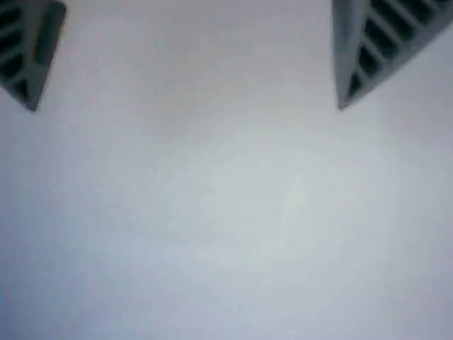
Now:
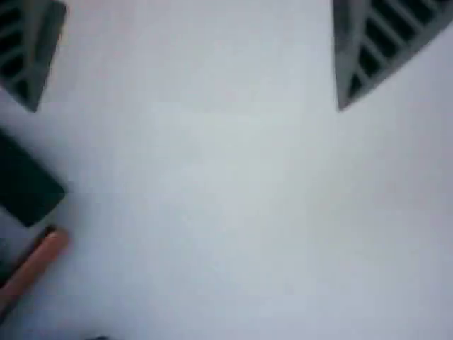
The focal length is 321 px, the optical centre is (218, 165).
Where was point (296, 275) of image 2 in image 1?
[343, 256]
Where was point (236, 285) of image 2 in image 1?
[254, 268]
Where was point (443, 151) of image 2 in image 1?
out of view
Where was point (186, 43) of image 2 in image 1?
out of view
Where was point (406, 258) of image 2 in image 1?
out of view
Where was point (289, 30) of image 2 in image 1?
out of view
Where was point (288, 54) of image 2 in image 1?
out of view
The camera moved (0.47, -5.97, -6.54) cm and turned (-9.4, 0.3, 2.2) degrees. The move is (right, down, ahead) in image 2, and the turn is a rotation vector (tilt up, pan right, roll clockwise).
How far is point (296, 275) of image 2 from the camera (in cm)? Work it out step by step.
Match in image 1: (343, 256)
Lens distortion: small
With the camera's turn undone = (343, 256) rotated by (9.4, -0.3, -2.2) degrees = (340, 196)
Disparity in y = 196 - 275 = -79 px
Pixels from centre = 196 - 165 = 31 px
Depth = (focal length * move down - pixels from centre * move ahead) / disparity = (321 * (-5.97) - 31 * (-6.54)) / (-79) = (-1916.37 - (-202.74)) / (-79) = -1713.63 / (-79) = 21.7 cm
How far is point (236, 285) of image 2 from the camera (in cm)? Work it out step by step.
Match in image 1: (254, 268)
Lens distortion: small
With the camera's turn undone = (254, 268) rotated by (9.4, -0.3, -2.2) degrees = (254, 211)
Disparity in y = 211 - 285 = -74 px
Pixels from centre = 211 - 165 = 46 px
Depth = (focal length * move down - pixels from centre * move ahead) / disparity = (321 * (-5.97) - 46 * (-6.54)) / (-74) = (-1916.37 - (-300.84)) / (-74) = -1615.53 / (-74) = 21.8 cm
